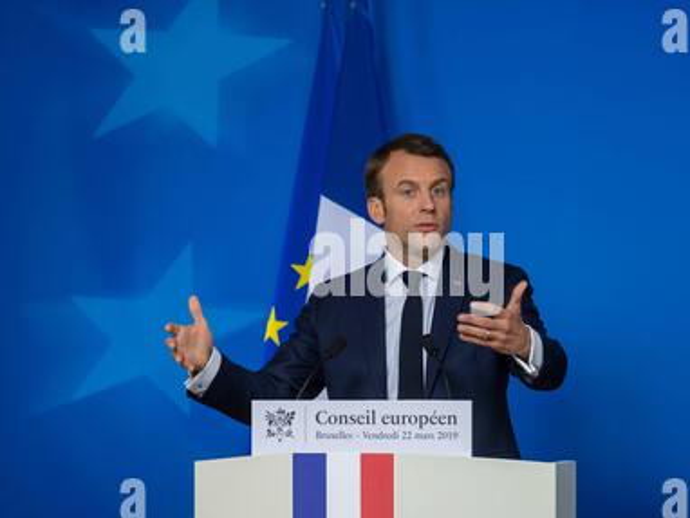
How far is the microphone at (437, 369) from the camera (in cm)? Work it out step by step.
Edge pixels: (425, 334), (445, 397)
Actual size across the line of sight ≈ 15.2 cm
Apparent size = √((445 - 425)² + (397 - 334)²) = 66 px
Focal length ≈ 2750 px
Depth = focal length × actual size / apparent size = 2750 × 15.2 / 66 = 633.3 cm
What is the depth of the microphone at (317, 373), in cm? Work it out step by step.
Edge pixels: (340, 336), (301, 399)
Actual size across the line of sight ≈ 17.5 cm
Apparent size = √((340 - 301)² + (399 - 336)²) = 74 px
Depth = focal length × actual size / apparent size = 2750 × 17.5 / 74 = 650.3 cm
